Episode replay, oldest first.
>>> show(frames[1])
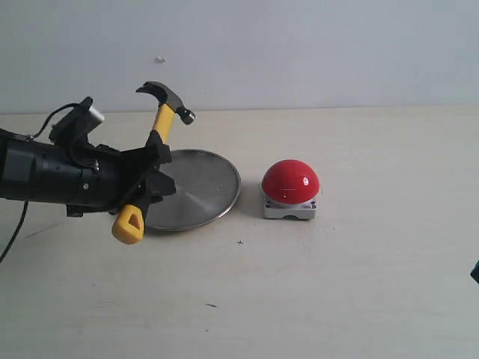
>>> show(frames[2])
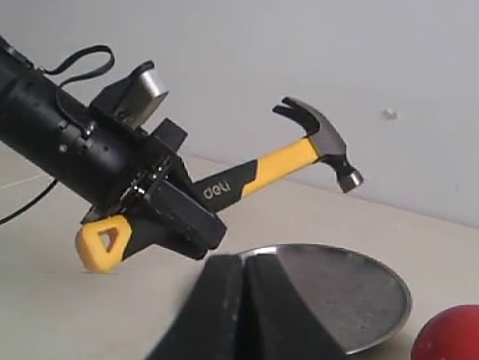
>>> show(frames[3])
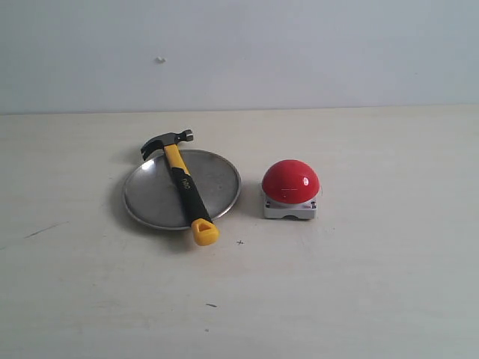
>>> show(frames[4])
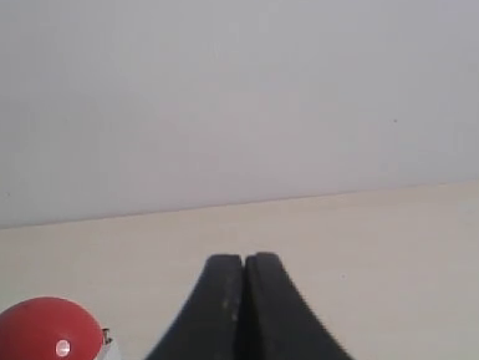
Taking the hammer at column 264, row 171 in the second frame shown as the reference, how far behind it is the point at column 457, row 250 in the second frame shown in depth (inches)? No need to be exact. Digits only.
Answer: 8
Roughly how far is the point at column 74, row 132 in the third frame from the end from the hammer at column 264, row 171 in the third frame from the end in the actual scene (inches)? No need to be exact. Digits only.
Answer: 6
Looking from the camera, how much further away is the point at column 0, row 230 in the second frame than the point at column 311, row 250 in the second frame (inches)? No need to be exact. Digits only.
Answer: 5
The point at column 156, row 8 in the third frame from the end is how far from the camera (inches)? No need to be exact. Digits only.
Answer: 38
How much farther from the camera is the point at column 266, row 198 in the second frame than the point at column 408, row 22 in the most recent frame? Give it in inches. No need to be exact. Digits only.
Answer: 9
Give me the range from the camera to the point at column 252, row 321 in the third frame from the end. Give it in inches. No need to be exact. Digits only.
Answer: 4
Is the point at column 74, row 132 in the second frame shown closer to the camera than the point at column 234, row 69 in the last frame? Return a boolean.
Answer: True
